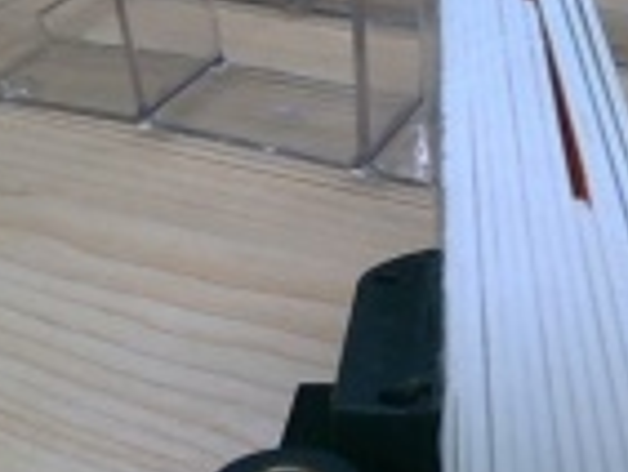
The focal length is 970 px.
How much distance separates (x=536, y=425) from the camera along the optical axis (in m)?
0.065

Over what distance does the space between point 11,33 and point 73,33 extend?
1.06 inches

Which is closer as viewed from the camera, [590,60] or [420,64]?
[590,60]

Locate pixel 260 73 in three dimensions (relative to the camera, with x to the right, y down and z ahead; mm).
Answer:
(-17, -57, 355)

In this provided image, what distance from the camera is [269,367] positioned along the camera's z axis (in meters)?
0.241

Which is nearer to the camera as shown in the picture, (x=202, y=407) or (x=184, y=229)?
(x=202, y=407)

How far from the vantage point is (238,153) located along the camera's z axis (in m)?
0.321

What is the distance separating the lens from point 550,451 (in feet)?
0.207

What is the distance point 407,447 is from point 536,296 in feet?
0.052

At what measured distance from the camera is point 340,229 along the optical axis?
283 mm

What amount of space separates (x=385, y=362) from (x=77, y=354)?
0.181 meters

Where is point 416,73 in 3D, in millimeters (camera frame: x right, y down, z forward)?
(31, -48, 291)

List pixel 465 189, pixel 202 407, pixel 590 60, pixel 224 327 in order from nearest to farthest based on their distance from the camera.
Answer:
pixel 465 189 → pixel 590 60 → pixel 202 407 → pixel 224 327

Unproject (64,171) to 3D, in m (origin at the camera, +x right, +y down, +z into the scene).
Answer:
(-0.077, -0.020, 0.321)

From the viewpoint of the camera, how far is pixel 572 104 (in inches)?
3.85

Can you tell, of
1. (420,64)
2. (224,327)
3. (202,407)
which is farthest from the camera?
(420,64)

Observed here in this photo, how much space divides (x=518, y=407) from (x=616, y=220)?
2.4cm

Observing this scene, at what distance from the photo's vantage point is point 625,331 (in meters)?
0.071

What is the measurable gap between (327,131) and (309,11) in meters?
0.098

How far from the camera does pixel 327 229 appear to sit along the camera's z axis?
0.283 m

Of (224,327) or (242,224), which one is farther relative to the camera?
(242,224)

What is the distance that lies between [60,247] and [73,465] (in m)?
0.084

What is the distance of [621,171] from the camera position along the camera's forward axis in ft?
0.289
